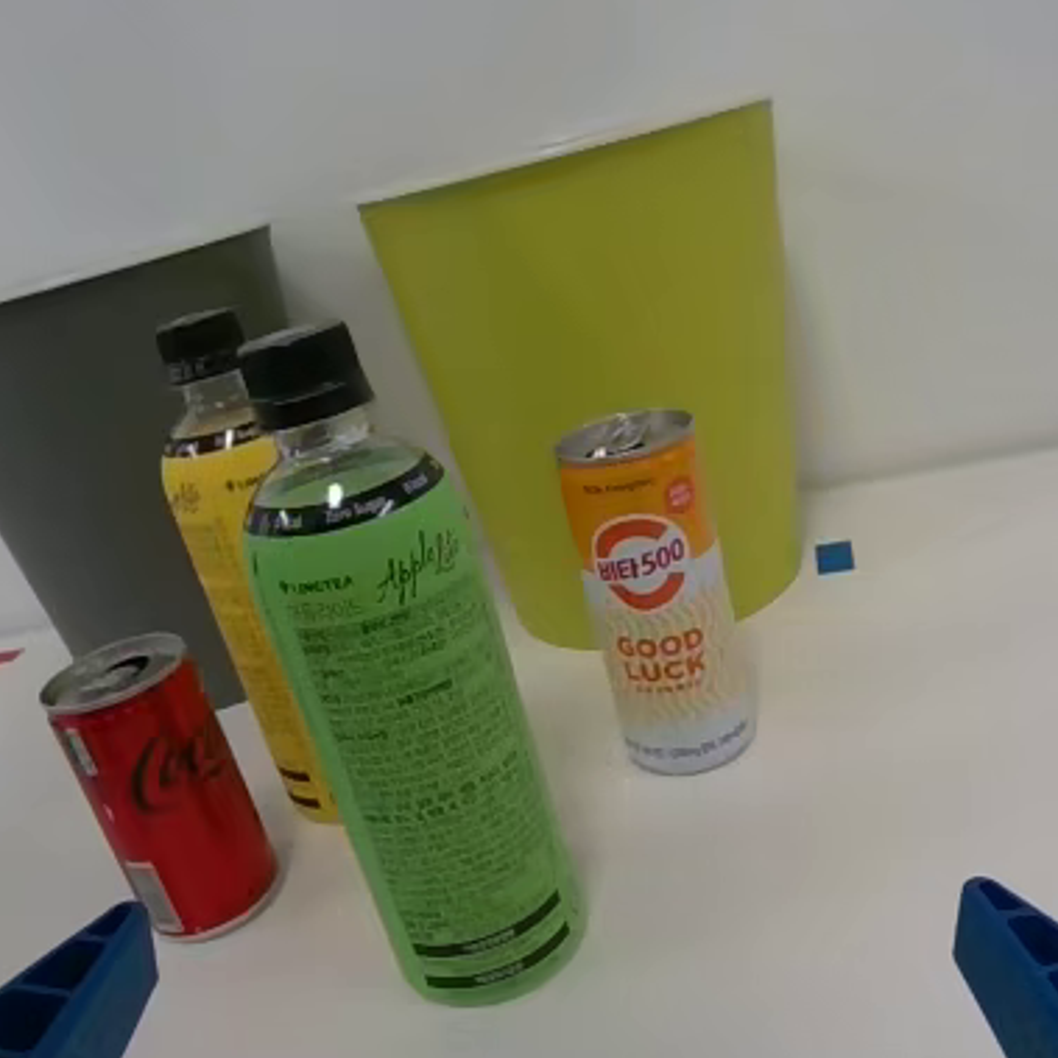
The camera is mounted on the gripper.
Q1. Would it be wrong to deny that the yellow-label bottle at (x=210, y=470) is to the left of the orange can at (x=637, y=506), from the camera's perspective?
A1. yes

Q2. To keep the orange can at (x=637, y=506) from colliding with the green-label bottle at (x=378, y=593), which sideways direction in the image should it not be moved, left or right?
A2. left

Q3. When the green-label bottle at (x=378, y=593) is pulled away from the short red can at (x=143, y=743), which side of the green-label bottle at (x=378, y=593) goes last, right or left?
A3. left

